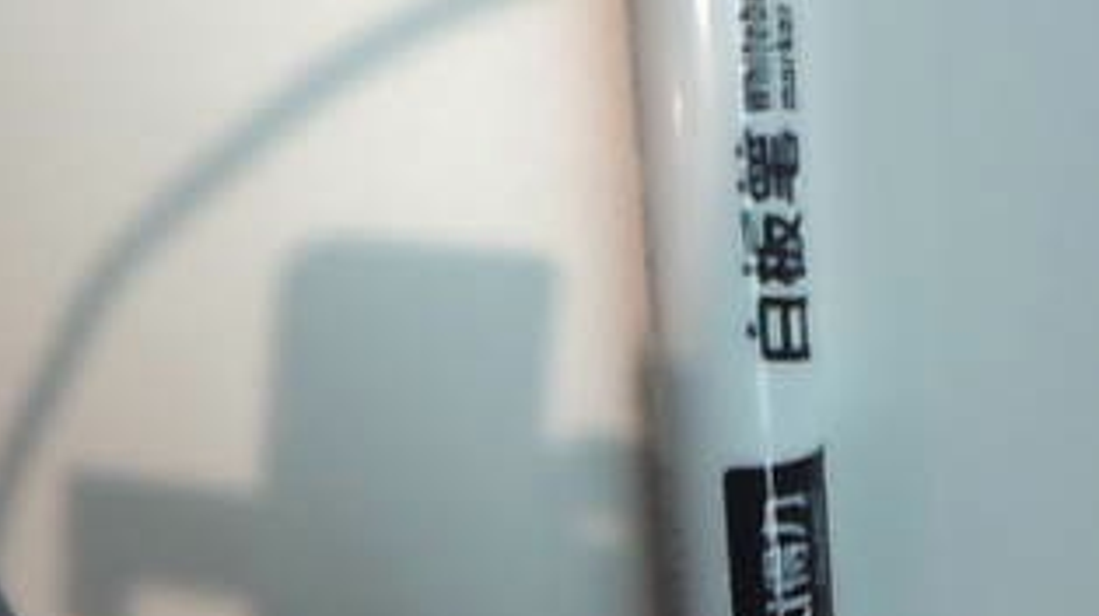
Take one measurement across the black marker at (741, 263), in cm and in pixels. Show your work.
Real size ≈ 1.4 cm
Edges: (645, 269), (809, 260)
Size in pixels = √((809 - 645)² + (269 - 260)²) = 164 px
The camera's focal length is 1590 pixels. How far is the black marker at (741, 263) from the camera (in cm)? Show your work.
Distance = focal length · real size / size in pixels = 1590 · 1.4 / 164 = 13.6 cm
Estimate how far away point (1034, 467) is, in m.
0.15
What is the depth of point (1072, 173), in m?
0.14
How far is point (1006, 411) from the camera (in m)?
0.15
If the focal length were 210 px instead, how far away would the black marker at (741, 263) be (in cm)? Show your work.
Distance = focal length · real size / size in pixels = 210 · 1.4 / 164 = 1.8 cm
